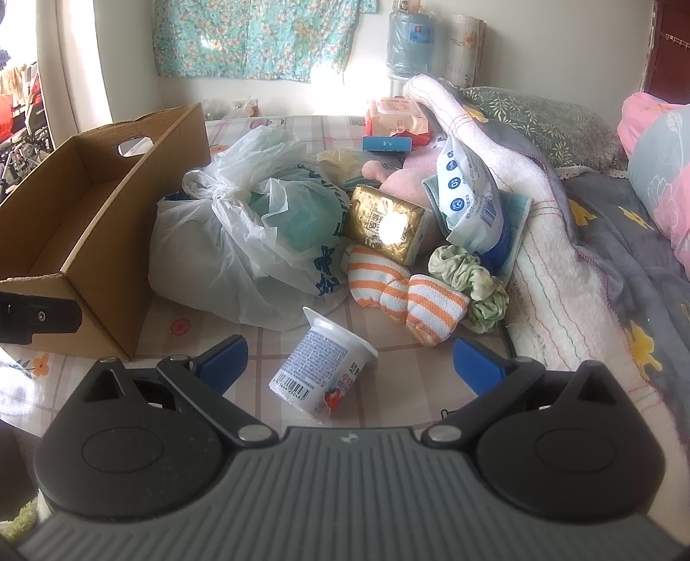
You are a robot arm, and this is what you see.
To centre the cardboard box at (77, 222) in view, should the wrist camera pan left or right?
Left.

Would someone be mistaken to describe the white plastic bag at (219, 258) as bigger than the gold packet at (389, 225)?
No.

